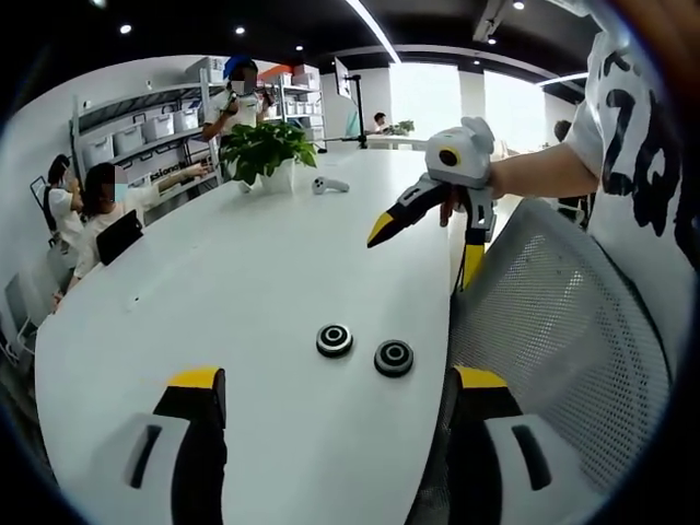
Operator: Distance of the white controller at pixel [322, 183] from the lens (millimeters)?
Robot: 757 mm
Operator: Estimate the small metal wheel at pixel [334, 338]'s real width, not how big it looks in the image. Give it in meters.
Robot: 0.042 m
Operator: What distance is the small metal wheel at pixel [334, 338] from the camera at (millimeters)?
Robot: 260 mm
